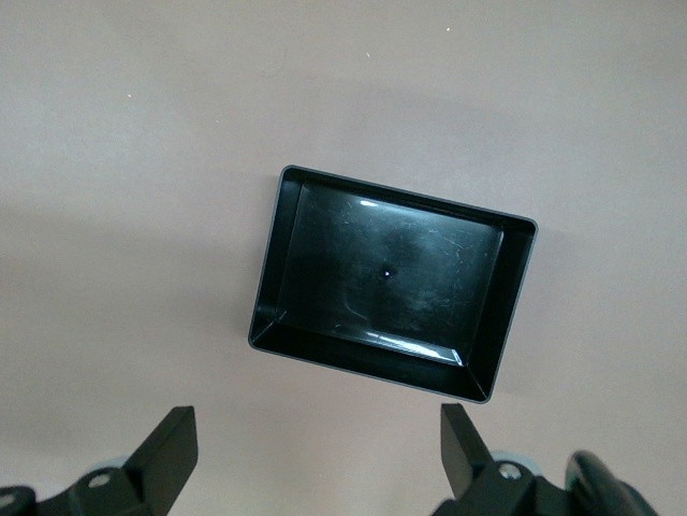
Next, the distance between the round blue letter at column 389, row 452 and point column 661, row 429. I don't see the round blue letter anywhere in the frame.
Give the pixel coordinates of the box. column 386, row 280
